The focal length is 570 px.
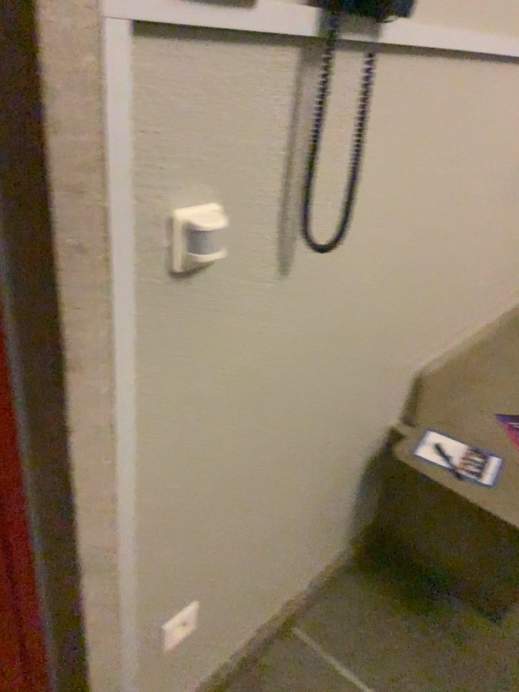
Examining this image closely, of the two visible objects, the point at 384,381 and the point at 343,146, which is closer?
the point at 343,146

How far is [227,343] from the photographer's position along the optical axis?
35.9 inches

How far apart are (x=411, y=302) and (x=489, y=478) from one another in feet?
1.59

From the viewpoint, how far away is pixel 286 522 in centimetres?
135

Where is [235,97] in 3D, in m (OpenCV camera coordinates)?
(-0.03, -0.31, 0.73)

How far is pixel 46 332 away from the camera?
65 centimetres

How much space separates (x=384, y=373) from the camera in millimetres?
1436

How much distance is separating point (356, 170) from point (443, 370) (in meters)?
0.92

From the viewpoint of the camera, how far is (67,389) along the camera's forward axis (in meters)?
0.69

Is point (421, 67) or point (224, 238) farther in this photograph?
point (421, 67)

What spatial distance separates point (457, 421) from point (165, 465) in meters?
1.03

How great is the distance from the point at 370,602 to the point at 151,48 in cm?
153

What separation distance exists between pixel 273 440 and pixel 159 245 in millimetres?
549

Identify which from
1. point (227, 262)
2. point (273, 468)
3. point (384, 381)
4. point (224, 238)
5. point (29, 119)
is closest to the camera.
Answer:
point (29, 119)

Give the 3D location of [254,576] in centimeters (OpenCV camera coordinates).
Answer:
(-1, 55, 134)

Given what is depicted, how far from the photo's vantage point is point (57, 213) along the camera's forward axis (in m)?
0.58

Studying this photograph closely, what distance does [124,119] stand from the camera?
0.60 metres

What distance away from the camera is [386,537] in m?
1.79

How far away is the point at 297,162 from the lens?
0.87m

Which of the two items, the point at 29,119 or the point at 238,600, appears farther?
the point at 238,600

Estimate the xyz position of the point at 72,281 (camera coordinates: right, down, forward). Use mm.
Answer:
(-200, -62, 621)

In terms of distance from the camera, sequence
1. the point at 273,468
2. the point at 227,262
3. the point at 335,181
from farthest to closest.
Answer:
the point at 273,468, the point at 335,181, the point at 227,262

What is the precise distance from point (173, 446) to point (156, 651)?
49 centimetres
